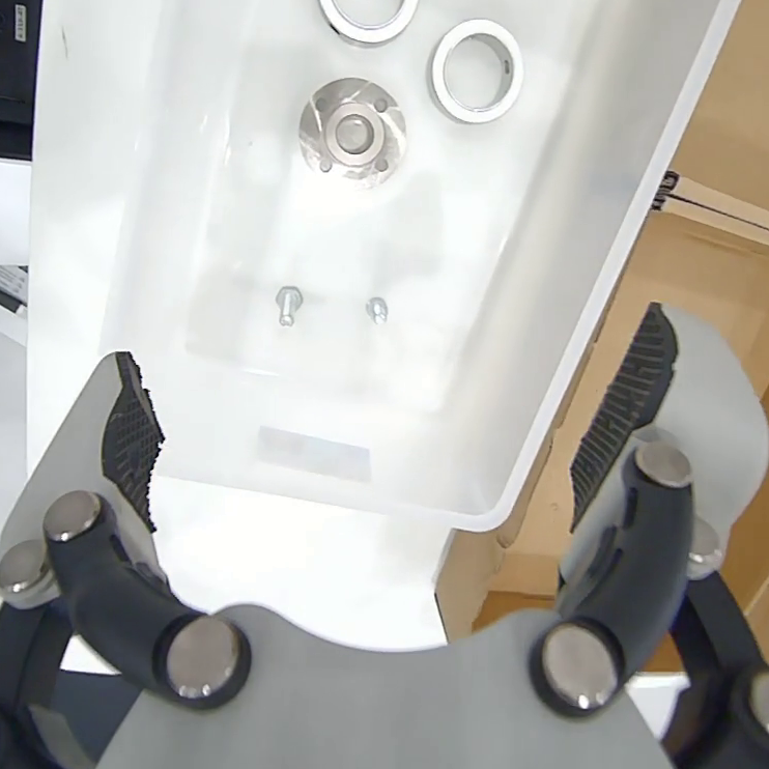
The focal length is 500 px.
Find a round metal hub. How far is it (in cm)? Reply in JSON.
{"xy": [352, 135], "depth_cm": 25.1}
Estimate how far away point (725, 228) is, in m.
0.244
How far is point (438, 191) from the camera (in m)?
0.282
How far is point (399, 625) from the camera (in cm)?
39.4
